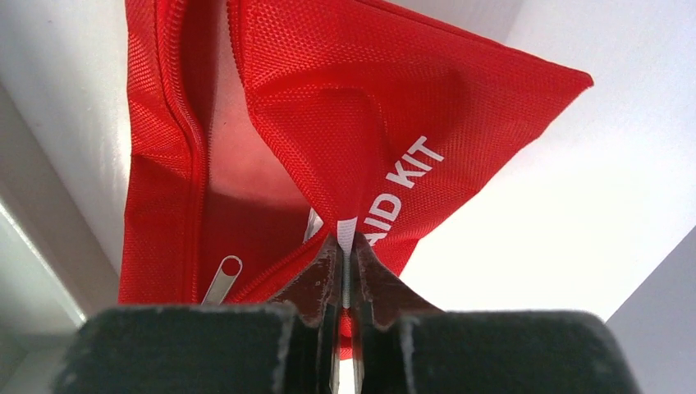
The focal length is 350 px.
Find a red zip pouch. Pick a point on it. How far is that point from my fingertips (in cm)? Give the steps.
Where the fingertips would meet: pixel (346, 238), depth ≈ 14.9 cm
Red zip pouch: pixel (336, 111), depth ≈ 11.7 cm
Ahead = object depth − fingertip depth = 11.7 − 14.9 = -3.2 cm
Right of the fingertips ≈ -0.3 cm
Down from the fingertips ≈ -4.6 cm
Total distance = √(ahead² + right² + down²) = √((-3.2)² + (-0.3)² + (-4.6)²) = 5.6 cm
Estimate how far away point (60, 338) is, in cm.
18.2
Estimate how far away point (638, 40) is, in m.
0.15
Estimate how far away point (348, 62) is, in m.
0.11
